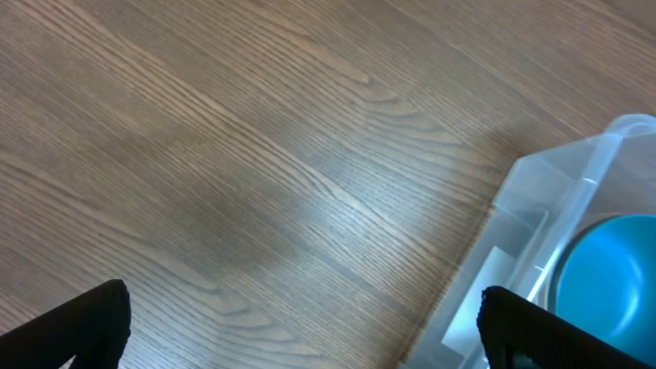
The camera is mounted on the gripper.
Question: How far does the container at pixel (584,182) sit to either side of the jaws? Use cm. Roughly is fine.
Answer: right: 22

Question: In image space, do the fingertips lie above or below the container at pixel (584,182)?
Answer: below

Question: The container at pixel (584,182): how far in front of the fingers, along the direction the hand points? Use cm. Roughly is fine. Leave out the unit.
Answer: 18

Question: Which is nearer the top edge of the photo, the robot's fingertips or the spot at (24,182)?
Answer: the spot at (24,182)

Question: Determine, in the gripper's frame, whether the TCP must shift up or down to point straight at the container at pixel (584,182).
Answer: down

